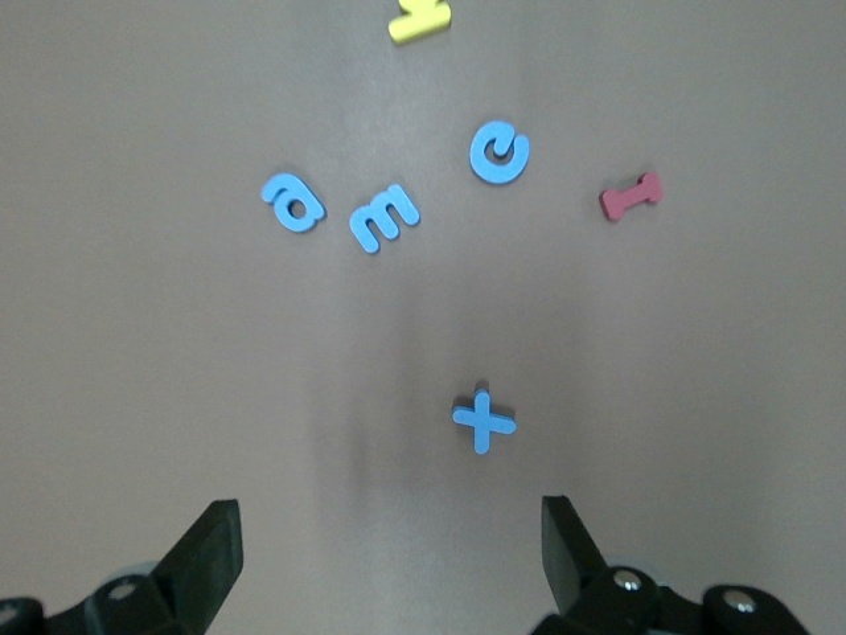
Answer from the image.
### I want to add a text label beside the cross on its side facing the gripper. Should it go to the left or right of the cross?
Left.

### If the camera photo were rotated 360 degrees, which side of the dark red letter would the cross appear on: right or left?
Left.

